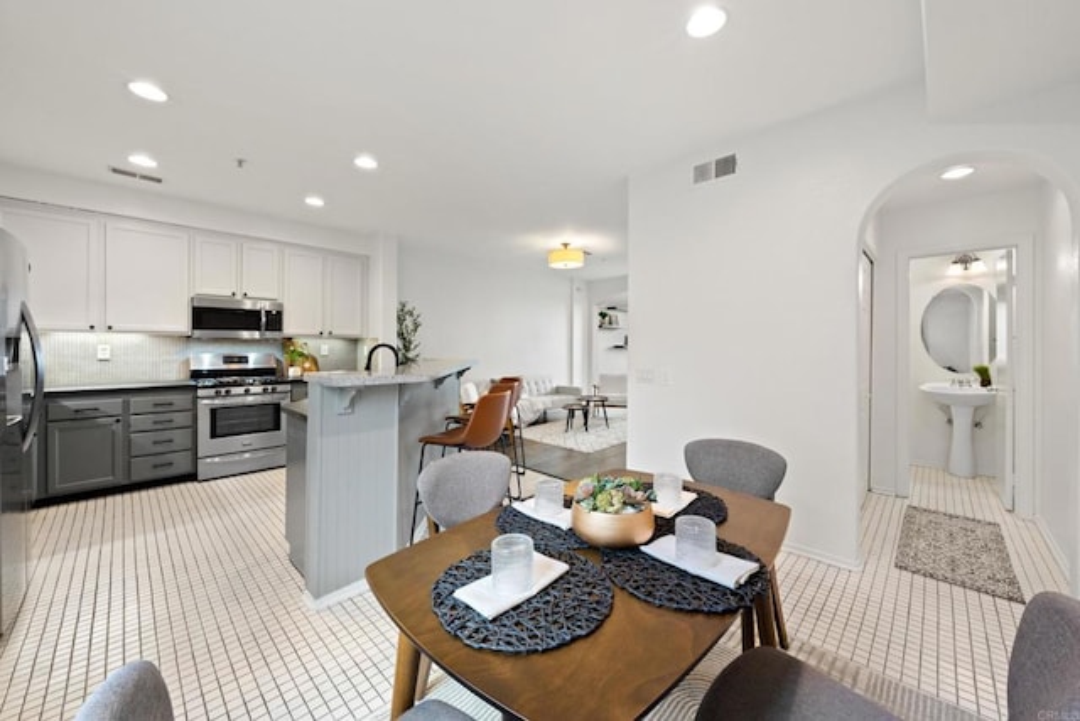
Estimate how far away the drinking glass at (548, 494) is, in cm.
152.5
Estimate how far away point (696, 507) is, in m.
1.531
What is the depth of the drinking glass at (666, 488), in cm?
159.2
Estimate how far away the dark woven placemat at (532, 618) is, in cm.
95.3
